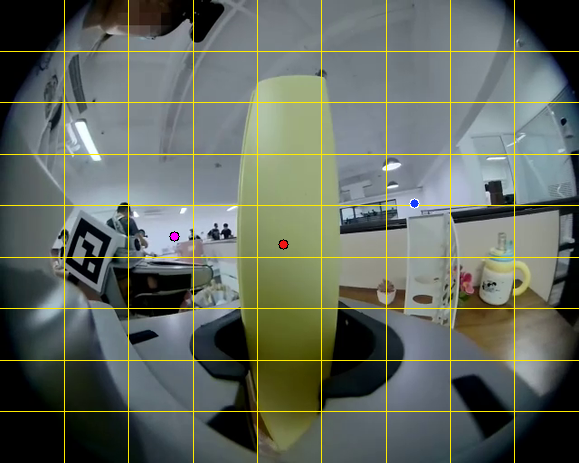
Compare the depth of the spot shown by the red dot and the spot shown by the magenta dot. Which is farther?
spot shown by the magenta dot

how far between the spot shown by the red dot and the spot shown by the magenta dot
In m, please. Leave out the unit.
5.70

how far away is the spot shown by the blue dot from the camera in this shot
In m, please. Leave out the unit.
4.28

